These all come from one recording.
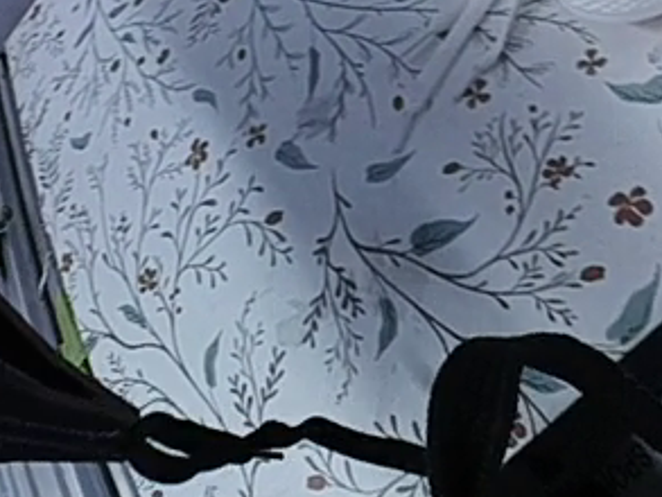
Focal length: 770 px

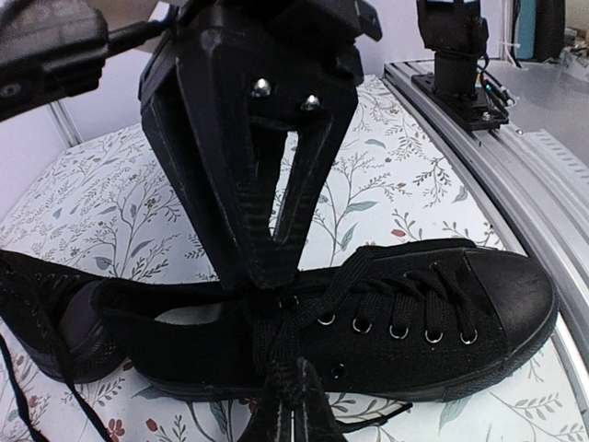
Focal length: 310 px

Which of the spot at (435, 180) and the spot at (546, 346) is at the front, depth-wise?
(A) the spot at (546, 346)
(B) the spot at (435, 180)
A
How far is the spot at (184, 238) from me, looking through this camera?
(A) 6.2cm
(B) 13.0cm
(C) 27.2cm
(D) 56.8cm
C
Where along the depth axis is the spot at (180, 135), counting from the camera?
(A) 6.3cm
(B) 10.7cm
B
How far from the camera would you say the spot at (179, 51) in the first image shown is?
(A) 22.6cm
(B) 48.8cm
B
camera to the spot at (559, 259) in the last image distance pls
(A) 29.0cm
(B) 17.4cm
B
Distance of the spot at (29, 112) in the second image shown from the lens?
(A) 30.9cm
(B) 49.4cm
B
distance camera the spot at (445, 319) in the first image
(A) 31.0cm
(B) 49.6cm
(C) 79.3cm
A
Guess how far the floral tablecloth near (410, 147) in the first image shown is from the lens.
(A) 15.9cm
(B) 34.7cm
B
